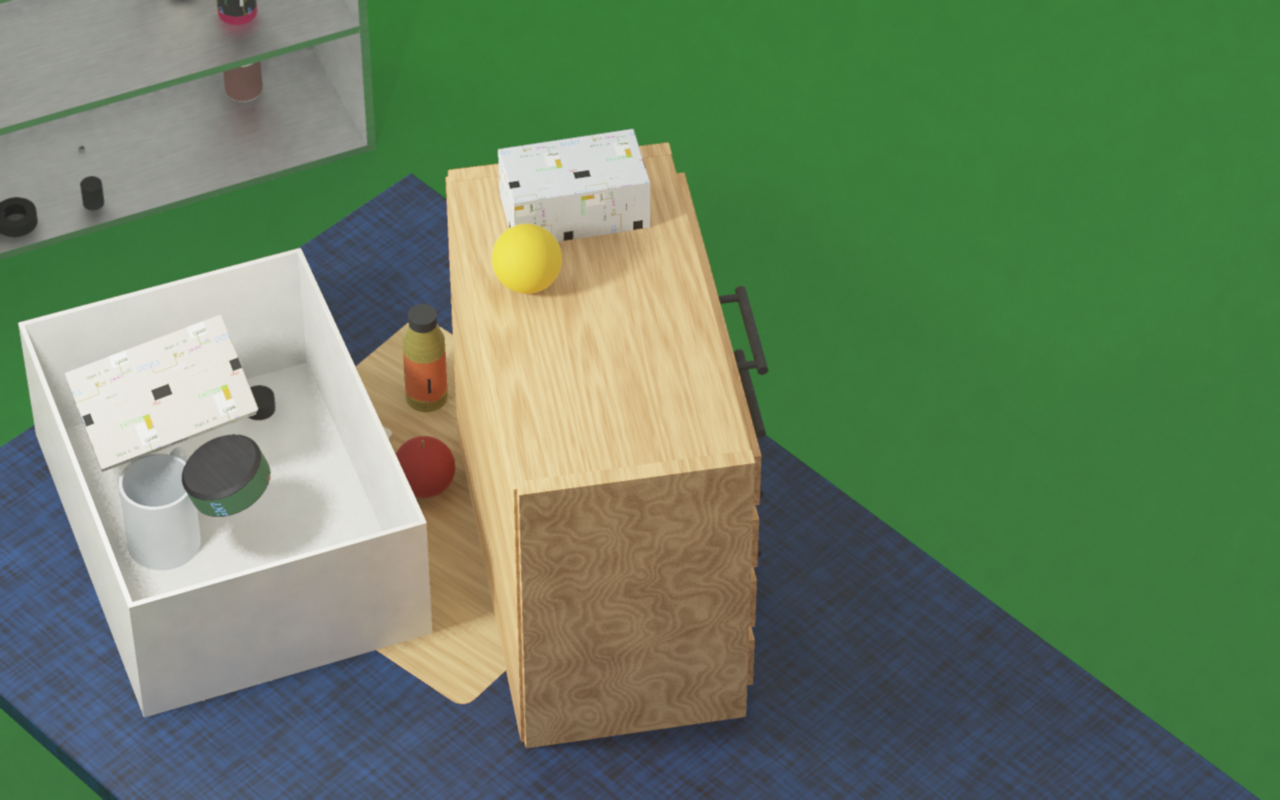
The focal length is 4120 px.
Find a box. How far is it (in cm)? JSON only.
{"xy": [577, 185], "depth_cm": 393.5}
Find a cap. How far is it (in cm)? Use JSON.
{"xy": [263, 402], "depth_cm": 431.1}
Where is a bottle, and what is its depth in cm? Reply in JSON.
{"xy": [424, 360], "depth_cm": 427.2}
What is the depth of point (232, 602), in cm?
398.2
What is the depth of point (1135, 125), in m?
5.786
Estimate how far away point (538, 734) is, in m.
4.020
